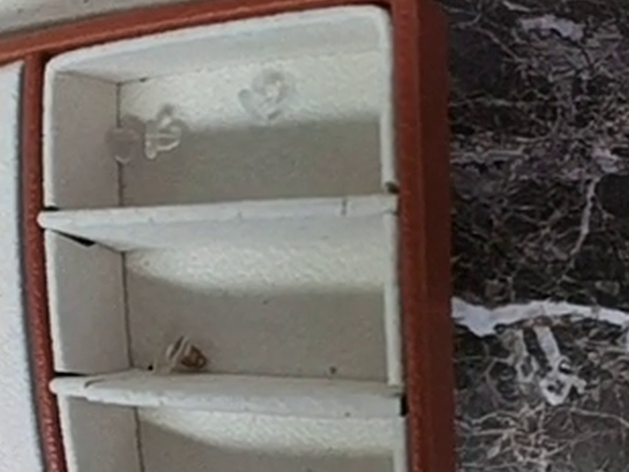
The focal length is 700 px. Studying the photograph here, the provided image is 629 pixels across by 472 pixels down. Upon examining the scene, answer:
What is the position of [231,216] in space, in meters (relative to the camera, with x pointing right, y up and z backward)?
(-0.011, 0.002, -0.088)

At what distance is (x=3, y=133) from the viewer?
102 millimetres

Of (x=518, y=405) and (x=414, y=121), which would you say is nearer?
(x=414, y=121)

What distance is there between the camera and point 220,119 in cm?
9.9

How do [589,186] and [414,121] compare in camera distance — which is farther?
[589,186]

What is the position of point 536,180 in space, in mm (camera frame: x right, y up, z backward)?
(53, 14, -161)

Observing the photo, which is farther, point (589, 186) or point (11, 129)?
point (589, 186)

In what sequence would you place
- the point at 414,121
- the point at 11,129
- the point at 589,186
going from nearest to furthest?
the point at 414,121 → the point at 11,129 → the point at 589,186

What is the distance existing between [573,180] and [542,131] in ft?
0.05

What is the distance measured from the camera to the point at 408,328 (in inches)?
3.24

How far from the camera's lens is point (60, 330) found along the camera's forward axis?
0.10 metres

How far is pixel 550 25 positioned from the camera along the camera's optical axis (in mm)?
158

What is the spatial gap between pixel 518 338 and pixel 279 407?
0.09 metres

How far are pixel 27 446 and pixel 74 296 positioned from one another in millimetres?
26

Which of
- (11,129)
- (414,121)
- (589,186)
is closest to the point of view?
(414,121)

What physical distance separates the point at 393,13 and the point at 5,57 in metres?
0.06

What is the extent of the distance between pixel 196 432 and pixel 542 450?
0.10 meters

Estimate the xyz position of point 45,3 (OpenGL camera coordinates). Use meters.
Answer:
(-0.045, 0.038, -0.106)

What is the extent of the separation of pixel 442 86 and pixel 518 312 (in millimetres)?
89

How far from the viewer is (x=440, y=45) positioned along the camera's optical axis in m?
0.09

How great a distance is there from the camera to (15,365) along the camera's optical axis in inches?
3.99

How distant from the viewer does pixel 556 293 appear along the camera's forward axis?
0.528 feet

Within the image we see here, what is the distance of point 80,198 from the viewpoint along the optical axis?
10.1 cm
